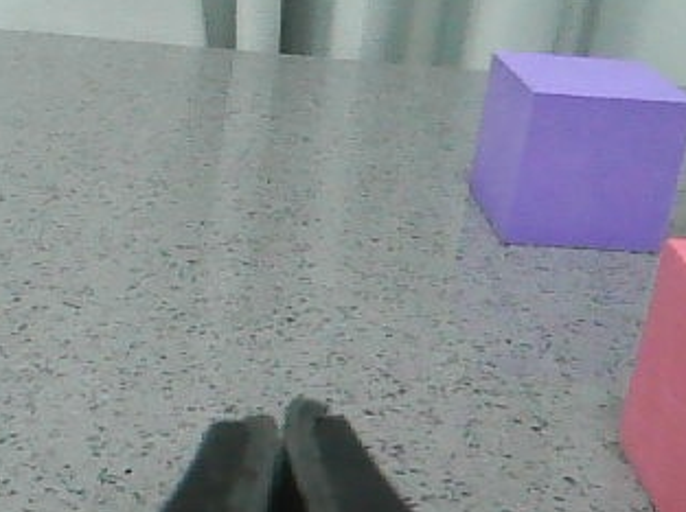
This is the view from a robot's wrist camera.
Question: Does the purple cube at <584, 136> measure wider than 38 mm?
Answer: Yes.

Question: which way should the purple cube at <584, 136> move sideways to be horizontally centered in the image? one word please.
Answer: Left.

